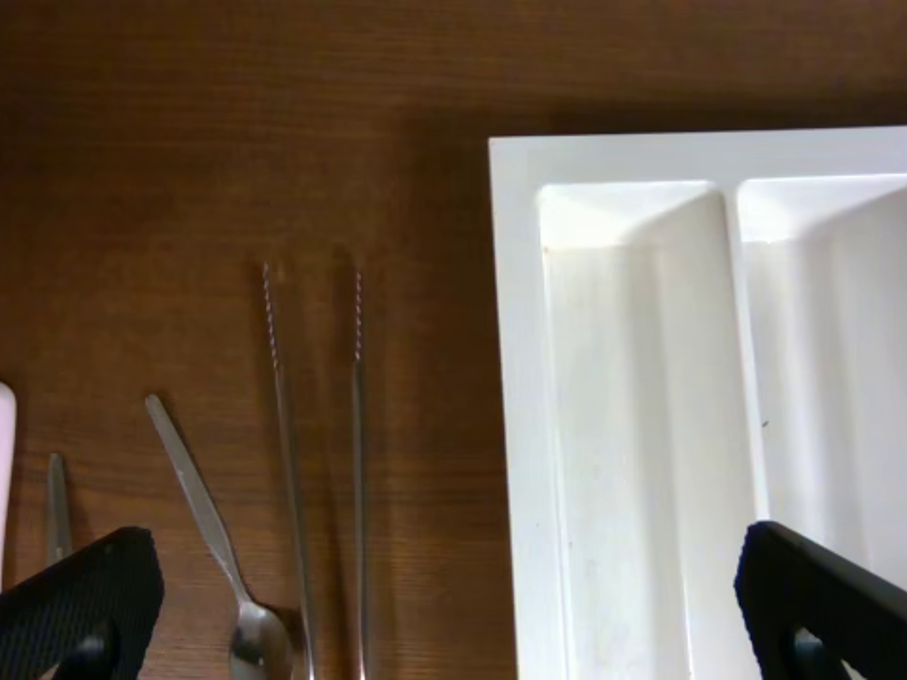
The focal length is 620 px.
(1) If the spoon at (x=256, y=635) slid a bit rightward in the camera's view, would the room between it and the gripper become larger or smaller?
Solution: smaller
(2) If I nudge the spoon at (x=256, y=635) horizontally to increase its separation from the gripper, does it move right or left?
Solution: left
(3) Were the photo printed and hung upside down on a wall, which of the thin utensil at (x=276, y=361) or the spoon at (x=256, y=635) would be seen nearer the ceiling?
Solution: the spoon
